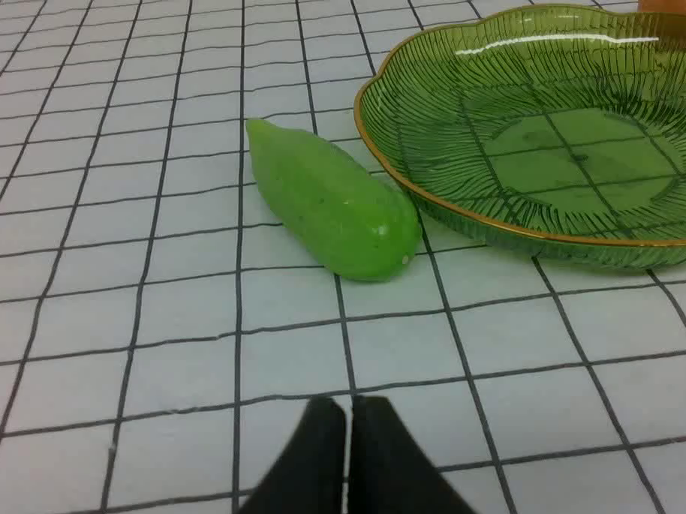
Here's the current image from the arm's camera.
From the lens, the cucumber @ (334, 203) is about 305 mm away.
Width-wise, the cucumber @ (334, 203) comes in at 48 mm.
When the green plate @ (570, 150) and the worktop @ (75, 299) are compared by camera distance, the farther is the green plate.
